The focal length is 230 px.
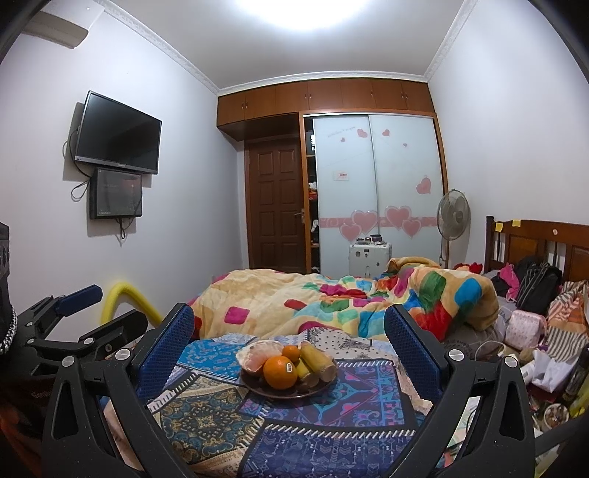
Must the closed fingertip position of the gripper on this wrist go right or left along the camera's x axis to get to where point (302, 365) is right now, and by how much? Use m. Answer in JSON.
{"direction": "right", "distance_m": 0.027}

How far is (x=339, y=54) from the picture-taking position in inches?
65.70

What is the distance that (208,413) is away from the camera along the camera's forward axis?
28.9 centimetres

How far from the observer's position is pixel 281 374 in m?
0.344

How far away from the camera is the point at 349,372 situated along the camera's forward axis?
15.99 inches

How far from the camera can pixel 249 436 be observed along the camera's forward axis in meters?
0.243

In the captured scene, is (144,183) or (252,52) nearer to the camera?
(144,183)

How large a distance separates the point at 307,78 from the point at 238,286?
2.377m

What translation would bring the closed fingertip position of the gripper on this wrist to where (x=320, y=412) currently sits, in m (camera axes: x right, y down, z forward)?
(0.052, 0.242, 0.170)

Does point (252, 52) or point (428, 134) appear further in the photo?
point (428, 134)

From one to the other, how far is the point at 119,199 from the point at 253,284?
0.985 metres

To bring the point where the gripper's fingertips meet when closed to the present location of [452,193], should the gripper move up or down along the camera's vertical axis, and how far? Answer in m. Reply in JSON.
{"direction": "up", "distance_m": 0.457}

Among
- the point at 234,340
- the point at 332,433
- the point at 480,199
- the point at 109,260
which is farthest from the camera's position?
the point at 480,199

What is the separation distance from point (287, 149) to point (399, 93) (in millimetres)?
1627

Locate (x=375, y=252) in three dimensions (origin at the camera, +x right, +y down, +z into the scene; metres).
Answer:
(0.742, 0.068, 1.836)

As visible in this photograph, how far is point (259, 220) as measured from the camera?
3062 millimetres

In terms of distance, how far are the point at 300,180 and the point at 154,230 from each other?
6.312 feet

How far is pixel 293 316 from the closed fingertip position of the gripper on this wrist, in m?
0.659

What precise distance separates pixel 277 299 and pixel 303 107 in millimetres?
2122

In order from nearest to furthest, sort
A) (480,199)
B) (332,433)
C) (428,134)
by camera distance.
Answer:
(332,433), (480,199), (428,134)

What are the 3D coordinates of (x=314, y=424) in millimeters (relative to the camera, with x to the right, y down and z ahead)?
(42, 280, 270)

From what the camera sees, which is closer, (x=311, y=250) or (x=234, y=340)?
(x=234, y=340)

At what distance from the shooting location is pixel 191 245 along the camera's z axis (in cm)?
200.1

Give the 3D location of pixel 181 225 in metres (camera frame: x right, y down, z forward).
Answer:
(-0.935, -0.167, 1.857)

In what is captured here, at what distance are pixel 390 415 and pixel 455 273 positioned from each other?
1.984 feet

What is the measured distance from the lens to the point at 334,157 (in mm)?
2213

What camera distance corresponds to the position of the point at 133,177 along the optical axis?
1197mm
